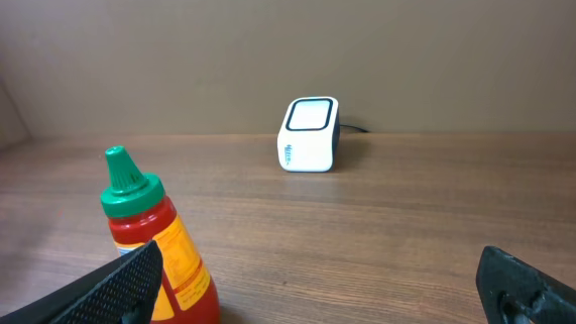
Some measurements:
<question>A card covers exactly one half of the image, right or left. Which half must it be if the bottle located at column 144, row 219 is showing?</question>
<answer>Right.</answer>
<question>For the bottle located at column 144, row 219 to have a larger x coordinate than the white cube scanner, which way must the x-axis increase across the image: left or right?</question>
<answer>Left.</answer>
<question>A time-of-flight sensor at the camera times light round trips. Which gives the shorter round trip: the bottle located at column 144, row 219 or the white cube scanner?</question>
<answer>The bottle.</answer>
